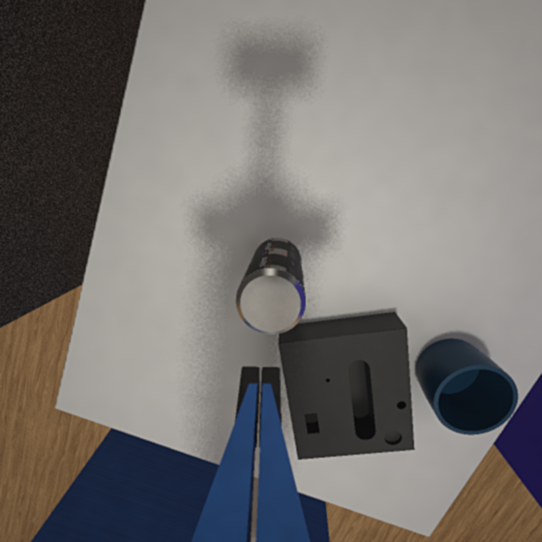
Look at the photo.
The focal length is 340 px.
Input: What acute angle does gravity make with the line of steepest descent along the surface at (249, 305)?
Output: 90°
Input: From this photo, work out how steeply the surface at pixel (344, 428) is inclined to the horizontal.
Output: 0°
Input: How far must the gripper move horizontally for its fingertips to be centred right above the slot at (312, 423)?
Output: 0.181 meters
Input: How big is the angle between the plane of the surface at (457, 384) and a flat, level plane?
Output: 0°
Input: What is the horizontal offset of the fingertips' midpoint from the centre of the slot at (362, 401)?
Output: 0.173 meters
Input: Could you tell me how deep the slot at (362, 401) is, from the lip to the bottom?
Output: 0.037 meters
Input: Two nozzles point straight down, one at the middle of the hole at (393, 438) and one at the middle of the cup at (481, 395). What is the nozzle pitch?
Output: 0.096 meters
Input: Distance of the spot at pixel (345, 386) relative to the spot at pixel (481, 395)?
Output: 0.159 meters
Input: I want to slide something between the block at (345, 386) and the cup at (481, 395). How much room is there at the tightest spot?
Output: 0.016 meters
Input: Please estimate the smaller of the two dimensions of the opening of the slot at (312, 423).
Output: 0.014 meters
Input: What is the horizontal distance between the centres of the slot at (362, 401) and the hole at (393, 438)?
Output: 0.059 meters
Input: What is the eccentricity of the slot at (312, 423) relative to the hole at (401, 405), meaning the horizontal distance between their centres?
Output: 0.100 meters
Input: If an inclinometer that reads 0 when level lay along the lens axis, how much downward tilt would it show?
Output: 74°
